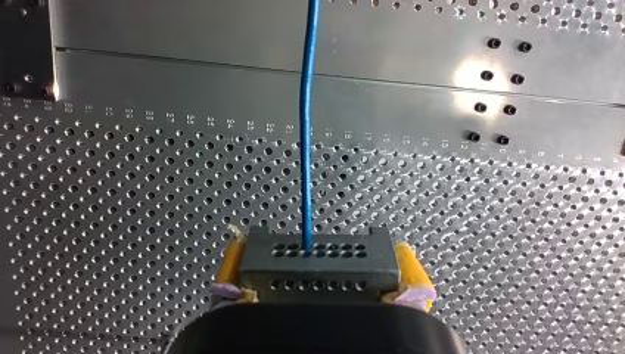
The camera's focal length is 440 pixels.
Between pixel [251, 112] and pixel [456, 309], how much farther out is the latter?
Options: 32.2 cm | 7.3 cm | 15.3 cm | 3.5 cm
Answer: 7.3 cm
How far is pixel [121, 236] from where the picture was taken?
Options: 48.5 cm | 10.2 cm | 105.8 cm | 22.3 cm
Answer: 48.5 cm
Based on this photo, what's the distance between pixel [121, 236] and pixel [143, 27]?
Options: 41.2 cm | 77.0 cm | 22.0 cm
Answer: 22.0 cm
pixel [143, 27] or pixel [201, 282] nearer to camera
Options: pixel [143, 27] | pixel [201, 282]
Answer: pixel [143, 27]
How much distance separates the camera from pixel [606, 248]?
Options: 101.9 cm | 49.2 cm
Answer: 49.2 cm
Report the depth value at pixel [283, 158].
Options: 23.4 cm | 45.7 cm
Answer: 45.7 cm
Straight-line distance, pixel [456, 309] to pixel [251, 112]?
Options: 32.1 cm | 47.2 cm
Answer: 32.1 cm
